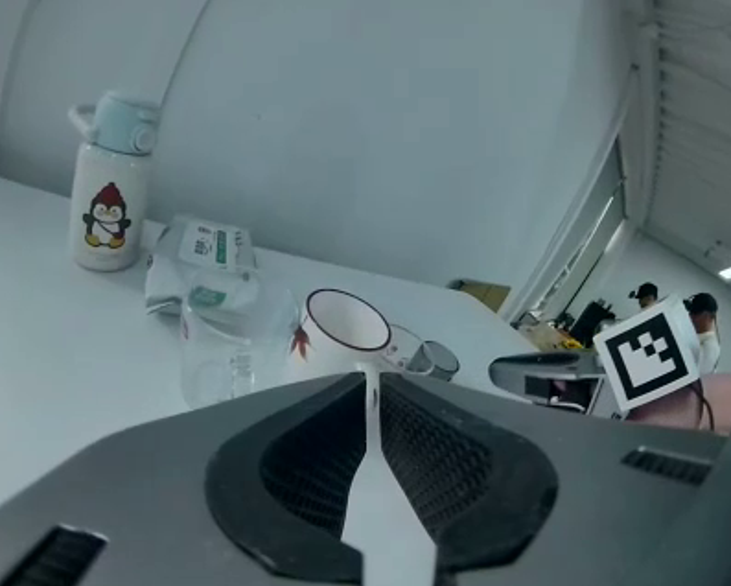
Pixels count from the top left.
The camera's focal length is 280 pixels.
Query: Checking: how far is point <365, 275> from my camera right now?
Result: 0.589 m
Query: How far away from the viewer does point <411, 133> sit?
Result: 0.600 m
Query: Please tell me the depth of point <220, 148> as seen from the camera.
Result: 0.428 m
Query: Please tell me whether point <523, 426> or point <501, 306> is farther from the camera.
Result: Point <501, 306>
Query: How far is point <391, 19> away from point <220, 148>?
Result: 0.442 m
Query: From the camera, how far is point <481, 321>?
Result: 0.672 m
